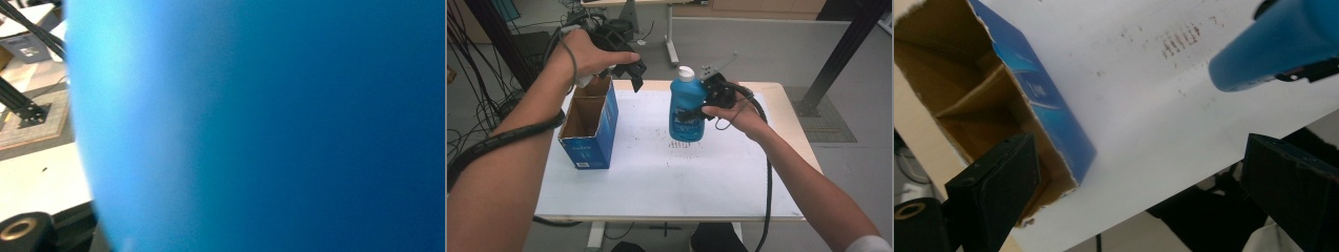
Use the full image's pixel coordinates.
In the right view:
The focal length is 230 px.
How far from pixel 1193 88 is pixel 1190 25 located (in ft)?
0.343

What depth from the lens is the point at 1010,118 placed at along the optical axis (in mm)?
379

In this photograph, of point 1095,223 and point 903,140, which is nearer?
point 1095,223

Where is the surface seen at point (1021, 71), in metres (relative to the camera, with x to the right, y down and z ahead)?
(-0.112, -0.065, 0.267)

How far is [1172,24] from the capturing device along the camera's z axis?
37.9 centimetres

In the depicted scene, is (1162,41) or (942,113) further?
(1162,41)

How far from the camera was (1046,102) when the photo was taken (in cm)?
29.5

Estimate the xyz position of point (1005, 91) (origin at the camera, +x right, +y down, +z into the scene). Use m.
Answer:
(-0.152, -0.047, 0.310)

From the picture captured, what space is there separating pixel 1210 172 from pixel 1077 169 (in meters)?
0.263

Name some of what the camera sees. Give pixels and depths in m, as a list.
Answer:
- box (1025, 90): 0.245 m

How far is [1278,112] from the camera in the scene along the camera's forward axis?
15.60 inches

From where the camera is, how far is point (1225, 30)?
1.243ft

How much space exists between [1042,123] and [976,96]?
0.267ft

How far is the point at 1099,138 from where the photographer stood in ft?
1.329

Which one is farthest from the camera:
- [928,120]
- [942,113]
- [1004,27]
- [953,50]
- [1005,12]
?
[928,120]

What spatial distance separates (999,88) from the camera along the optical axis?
279mm

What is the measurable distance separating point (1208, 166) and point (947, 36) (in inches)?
17.53

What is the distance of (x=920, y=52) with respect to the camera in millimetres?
274
